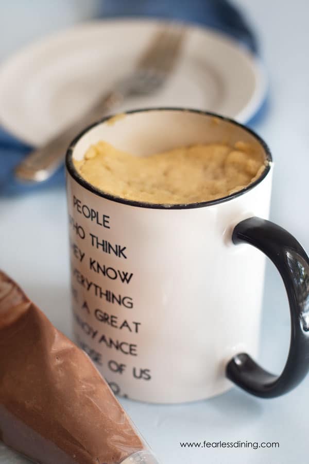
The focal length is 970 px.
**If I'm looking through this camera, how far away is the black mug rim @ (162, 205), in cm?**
38.2cm

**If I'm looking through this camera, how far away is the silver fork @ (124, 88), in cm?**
61.5cm

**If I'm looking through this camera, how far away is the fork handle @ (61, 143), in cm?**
54.2cm

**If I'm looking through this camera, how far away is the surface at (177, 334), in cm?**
40.6cm

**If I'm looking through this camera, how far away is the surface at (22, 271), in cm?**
49.4cm

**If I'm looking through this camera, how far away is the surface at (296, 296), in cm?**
38.1cm

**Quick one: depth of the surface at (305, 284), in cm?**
38.1cm

